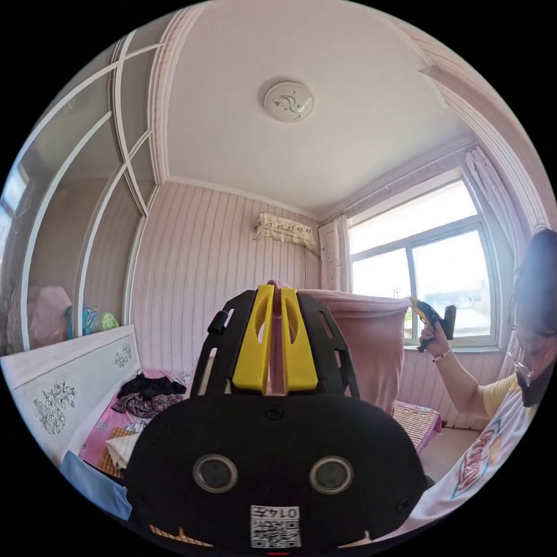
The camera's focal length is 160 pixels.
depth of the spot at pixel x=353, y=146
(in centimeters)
187.1 cm
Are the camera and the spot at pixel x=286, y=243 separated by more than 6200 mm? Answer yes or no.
no
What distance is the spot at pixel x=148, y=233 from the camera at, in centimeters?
208.0 cm
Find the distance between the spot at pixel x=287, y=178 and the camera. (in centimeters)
265.6 cm
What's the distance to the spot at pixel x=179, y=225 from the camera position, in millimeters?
2350 mm
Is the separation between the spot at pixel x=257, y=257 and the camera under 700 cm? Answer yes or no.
yes
